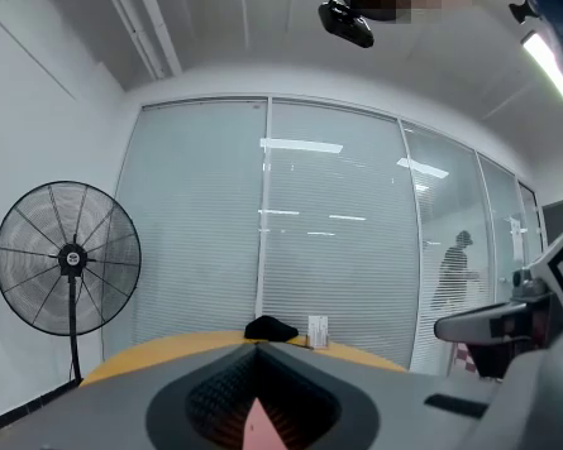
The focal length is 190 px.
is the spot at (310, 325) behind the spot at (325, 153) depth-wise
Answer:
no
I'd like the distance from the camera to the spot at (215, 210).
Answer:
about 1084 mm
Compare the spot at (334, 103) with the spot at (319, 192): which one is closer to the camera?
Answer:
the spot at (319, 192)
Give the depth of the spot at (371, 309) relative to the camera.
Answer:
about 1050 mm
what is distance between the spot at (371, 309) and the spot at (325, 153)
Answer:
about 1019 mm
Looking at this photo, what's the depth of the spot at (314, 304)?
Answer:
about 1020 mm
